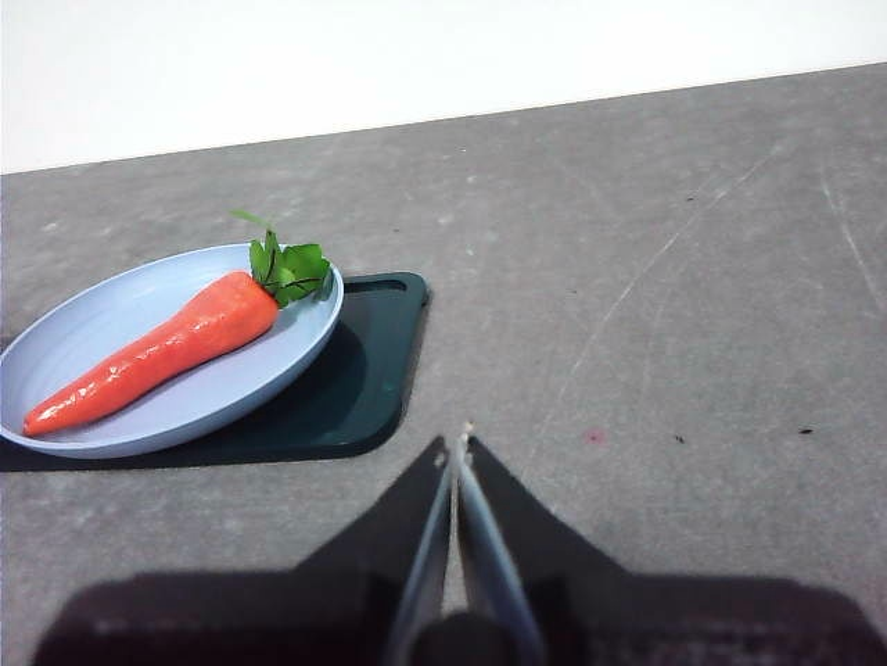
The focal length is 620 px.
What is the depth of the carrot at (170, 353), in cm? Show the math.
Physical size ≈ 15.9 cm
Edge pixels: (77, 425), (314, 244)
Size in pixels = √((314 - 77)² + (425 - 244)²) = 298 px
Distance = focal length · physical size / size in pixels = 620 · 15.9 / 298 = 33.1 cm
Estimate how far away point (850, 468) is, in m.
0.249
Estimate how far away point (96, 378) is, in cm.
32.0
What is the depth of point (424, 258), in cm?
44.8
